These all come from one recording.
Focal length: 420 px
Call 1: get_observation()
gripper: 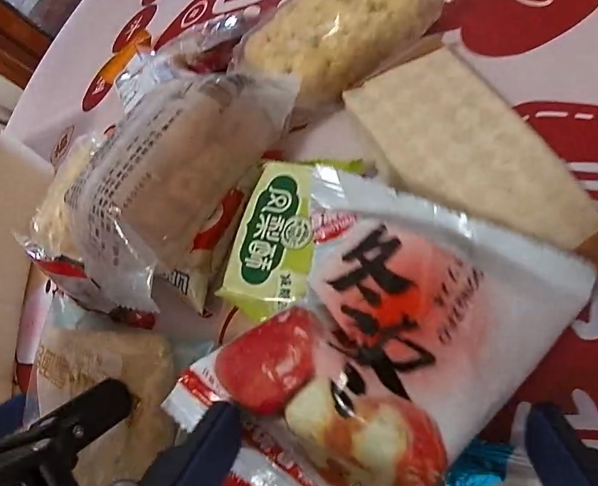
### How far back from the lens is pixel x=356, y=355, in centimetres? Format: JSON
{"value_cm": 9.6}

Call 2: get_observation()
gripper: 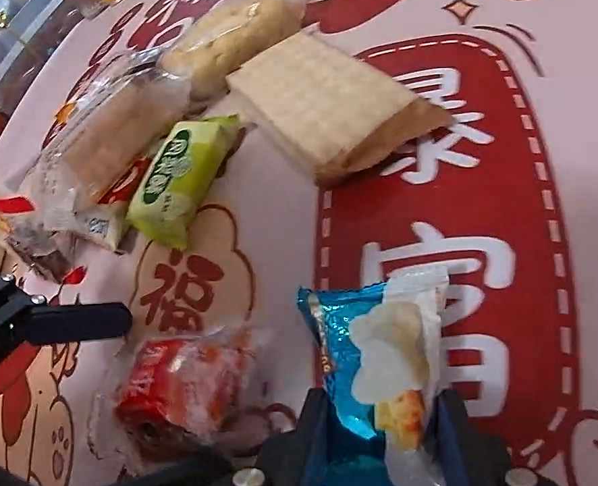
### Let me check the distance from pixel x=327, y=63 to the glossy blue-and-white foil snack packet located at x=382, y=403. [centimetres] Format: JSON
{"value_cm": 16.5}

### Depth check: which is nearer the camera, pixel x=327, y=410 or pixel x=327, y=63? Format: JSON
{"value": "pixel x=327, y=410"}

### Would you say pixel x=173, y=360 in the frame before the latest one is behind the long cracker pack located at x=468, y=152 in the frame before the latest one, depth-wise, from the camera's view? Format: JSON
{"value": true}

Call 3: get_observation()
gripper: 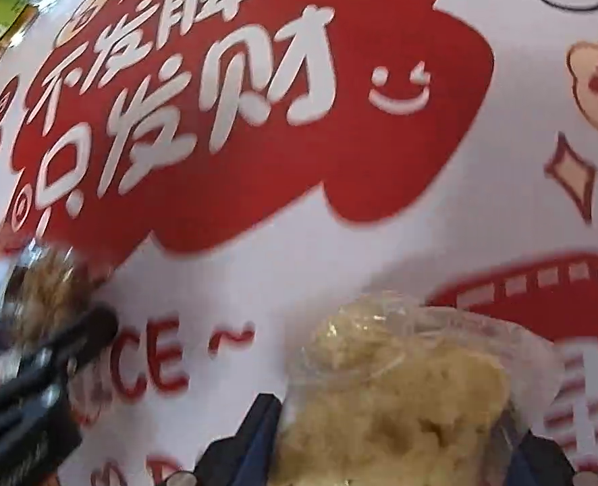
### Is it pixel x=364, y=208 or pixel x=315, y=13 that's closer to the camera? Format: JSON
{"value": "pixel x=364, y=208"}

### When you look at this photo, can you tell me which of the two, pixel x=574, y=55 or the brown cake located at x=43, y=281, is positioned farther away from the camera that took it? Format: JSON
{"value": "brown cake located at x=43, y=281"}

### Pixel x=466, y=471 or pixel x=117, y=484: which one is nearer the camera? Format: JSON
{"value": "pixel x=466, y=471"}

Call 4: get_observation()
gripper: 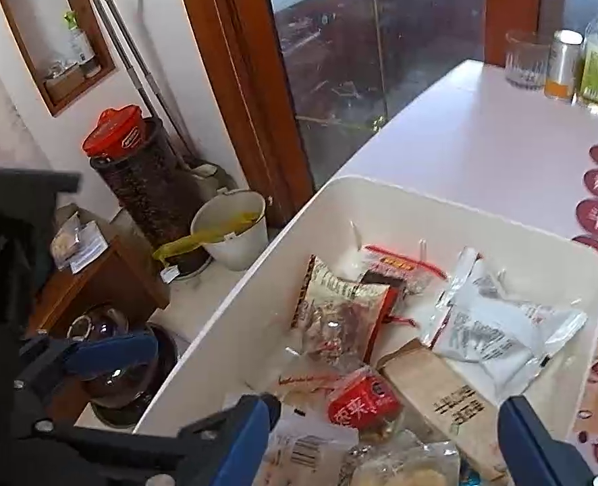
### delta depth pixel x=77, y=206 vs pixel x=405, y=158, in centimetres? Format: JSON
{"value_cm": 83.2}

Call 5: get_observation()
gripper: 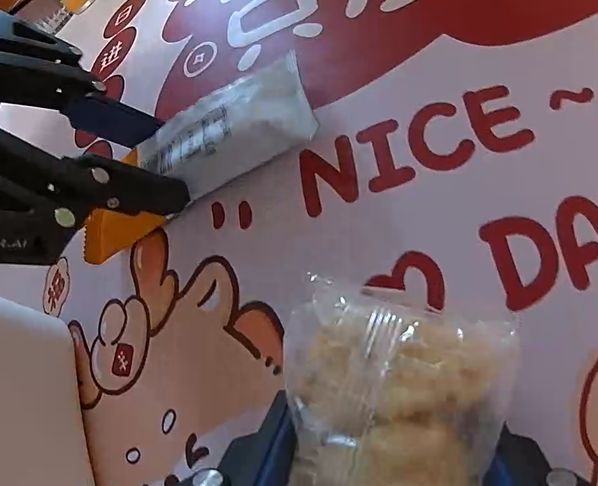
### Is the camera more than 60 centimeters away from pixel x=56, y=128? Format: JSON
{"value": false}

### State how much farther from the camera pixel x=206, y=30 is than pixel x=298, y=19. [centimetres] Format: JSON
{"value_cm": 3.7}

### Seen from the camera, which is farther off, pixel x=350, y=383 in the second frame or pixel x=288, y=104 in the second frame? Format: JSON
{"value": "pixel x=288, y=104 in the second frame"}

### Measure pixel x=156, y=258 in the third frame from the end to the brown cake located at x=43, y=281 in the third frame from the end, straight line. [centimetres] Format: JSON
{"value_cm": 5.5}

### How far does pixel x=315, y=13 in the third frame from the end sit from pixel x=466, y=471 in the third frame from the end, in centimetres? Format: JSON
{"value_cm": 20.2}

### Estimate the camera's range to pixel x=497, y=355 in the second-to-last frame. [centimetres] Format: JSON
{"value_cm": 26.2}

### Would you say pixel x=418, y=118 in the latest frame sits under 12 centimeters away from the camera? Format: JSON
{"value": false}

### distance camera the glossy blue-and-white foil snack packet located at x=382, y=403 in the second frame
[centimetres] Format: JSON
{"value_cm": 10.2}

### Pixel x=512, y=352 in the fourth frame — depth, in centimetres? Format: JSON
{"value_cm": 25.5}

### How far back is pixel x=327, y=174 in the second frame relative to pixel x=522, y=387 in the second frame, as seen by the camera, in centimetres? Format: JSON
{"value_cm": 6.0}

